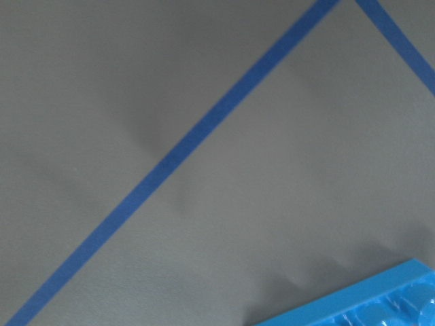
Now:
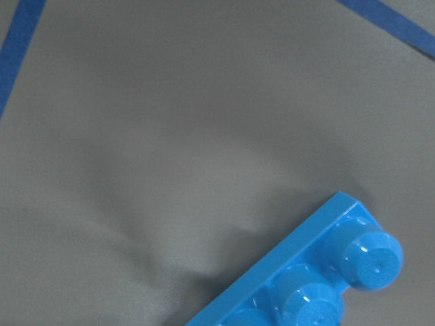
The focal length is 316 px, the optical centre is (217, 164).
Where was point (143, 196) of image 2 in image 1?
[283, 221]
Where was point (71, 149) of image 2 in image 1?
[248, 170]
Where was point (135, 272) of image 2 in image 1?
[252, 276]
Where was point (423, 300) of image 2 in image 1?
out of view
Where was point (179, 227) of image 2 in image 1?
[298, 252]
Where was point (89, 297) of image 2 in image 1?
[210, 285]
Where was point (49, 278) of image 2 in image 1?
[188, 261]
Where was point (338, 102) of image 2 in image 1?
out of view
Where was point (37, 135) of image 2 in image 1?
[228, 153]
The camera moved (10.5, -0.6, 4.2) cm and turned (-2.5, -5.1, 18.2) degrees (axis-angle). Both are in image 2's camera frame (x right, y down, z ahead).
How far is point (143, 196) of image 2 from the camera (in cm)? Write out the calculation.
Match in image 1: (283, 221)
Lens distortion: small
Corrected for the turn = (283, 221) rotated by (2.5, 5.1, -18.2) degrees = (325, 180)
Parallax in x = 325 − 143 = 182 px
Pixels from centre = 325 − 217 = 108 px
Depth = (focal length × move right − pixels from centre × move ahead) ÷ parallax = (316 × 10.5 − 108 × 4.2) ÷ 182 = (3318 − 453.6) ÷ 182 = 2864.4 ÷ 182 = 15.7 cm
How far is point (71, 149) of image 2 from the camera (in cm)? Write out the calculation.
Match in image 1: (248, 170)
Lens distortion: small
Corrected for the turn = (248, 170) rotated by (2.5, 5.1, -18.2) degrees = (274, 142)
Parallax in x = 274 − 71 = 203 px
Pixels from centre = 274 − 217 = 57 px
Depth = (focal length × move right − pixels from centre × move ahead) ÷ parallax = (316 × 10.5 − 57 × 4.2) ÷ 203 = (3318 − 239.4) ÷ 203 = 3078.6 ÷ 203 = 15.2 cm
